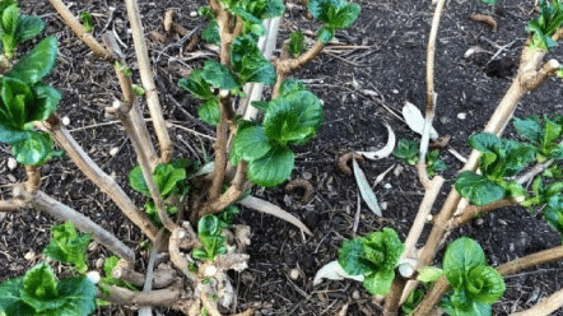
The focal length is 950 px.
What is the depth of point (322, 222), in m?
0.971
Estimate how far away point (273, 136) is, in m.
0.699
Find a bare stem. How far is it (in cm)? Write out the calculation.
Location: (144, 163)
Edge pixels: (119, 102), (171, 228)
Size in the image = sqrt((171 - 119)^2 + (228 - 102)^2) = 136 px
Real size ≈ 11.4 cm
Distance from the camera = focal length * real size / size in the image = 950 * 11.4 / 136 = 79.6 cm
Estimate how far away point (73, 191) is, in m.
0.974
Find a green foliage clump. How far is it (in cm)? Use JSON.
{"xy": [470, 284], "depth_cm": 68.6}
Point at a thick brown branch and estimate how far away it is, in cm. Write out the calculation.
Location: (99, 177)
Edge pixels: (46, 121), (154, 236)
Size in the image = sqrt((154 - 46)^2 + (236 - 121)^2) = 158 px
Real size ≈ 12.7 cm
Distance from the camera = focal length * real size / size in the image = 950 * 12.7 / 158 = 76.4 cm
